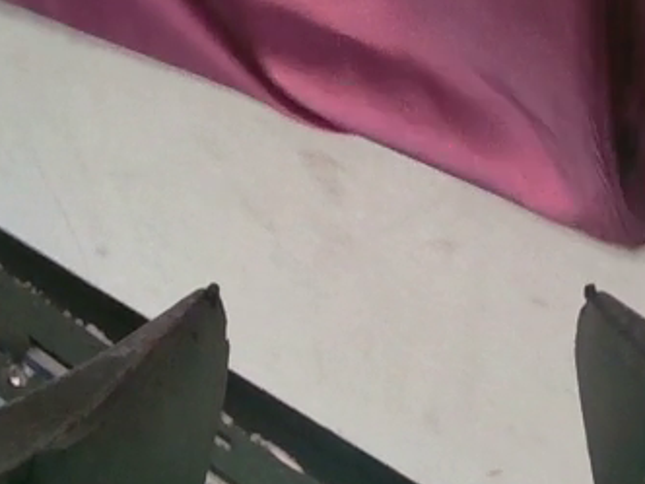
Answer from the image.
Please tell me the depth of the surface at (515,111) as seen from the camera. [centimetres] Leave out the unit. 16.6
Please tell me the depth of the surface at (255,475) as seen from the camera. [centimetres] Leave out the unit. 33.5
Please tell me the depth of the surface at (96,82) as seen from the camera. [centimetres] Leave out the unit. 26.7
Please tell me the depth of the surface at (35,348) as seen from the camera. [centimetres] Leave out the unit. 42.7
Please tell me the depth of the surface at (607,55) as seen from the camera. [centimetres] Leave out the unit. 14.6
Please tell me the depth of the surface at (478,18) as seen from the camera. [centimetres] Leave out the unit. 15.8
